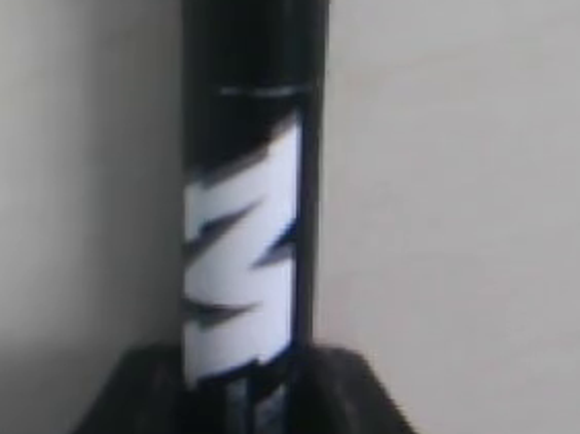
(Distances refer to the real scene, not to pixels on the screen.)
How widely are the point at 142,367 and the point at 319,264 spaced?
23 mm

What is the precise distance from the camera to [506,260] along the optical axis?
0.115 m

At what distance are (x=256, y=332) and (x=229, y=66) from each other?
0.026 meters

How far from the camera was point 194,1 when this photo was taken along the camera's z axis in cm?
8.8

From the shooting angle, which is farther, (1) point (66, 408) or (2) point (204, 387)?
(1) point (66, 408)

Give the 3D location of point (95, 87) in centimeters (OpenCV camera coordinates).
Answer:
(-2.1, -1.4, 10.6)

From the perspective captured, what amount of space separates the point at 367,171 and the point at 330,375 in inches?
0.87

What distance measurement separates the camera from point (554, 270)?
0.115 meters

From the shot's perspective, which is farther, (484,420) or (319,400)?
(484,420)

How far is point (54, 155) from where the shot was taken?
0.359 feet

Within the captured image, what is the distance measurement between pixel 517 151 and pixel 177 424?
0.150 ft

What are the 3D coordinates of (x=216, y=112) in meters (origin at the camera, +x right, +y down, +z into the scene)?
(-0.007, -0.009, 0.090)

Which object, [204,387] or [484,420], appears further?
[484,420]

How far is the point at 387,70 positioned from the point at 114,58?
0.095 feet

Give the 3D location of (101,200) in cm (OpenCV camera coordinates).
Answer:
(-2.1, -0.2, 11.2)

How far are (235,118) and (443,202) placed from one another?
0.032m

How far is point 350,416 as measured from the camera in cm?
9.5

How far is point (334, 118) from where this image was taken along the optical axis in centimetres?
10.8

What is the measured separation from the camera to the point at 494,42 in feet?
0.343

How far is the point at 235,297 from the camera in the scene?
0.316 feet

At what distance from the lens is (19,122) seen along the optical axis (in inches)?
4.25
